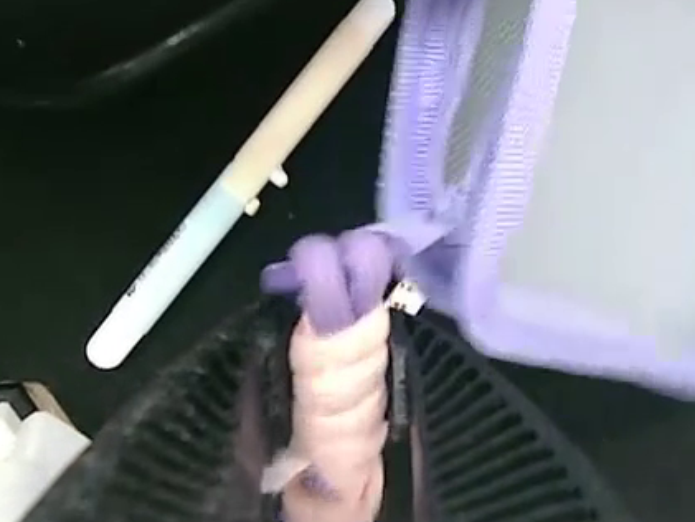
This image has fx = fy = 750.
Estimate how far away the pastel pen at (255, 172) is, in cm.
23.4
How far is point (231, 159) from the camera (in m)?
0.235
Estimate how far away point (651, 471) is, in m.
0.304
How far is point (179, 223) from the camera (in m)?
0.231
